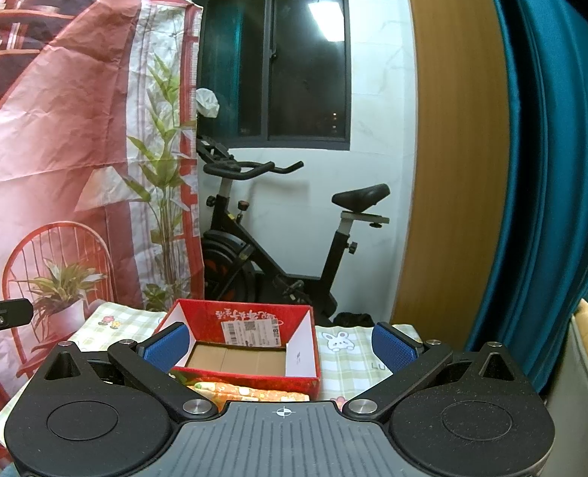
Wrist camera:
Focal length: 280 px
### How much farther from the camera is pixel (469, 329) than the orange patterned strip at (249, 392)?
around 0.431m

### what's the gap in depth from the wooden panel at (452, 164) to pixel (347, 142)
around 0.726m

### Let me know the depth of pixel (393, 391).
around 0.060m

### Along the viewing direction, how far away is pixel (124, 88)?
around 0.724m

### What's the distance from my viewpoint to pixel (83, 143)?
around 0.623m

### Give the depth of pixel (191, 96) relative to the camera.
around 1.063m

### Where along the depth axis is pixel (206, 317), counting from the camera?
around 0.612m

